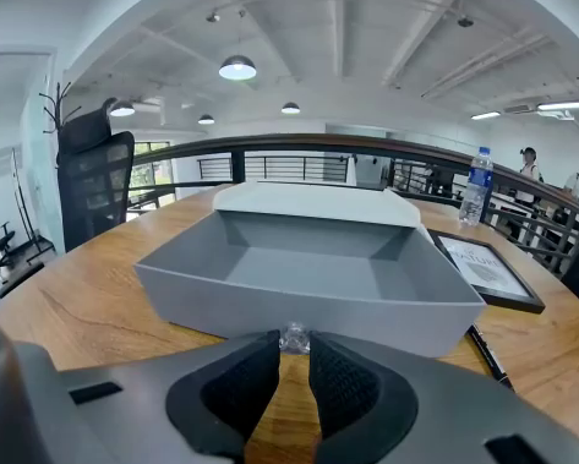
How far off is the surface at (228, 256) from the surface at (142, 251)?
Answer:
Around 0.16 m.
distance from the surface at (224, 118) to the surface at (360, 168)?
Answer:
Around 4.85 m.
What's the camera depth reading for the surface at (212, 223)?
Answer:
Around 0.20 m.
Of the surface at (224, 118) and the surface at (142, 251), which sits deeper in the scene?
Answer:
The surface at (224, 118).
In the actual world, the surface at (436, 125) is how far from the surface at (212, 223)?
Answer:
Around 6.91 m.
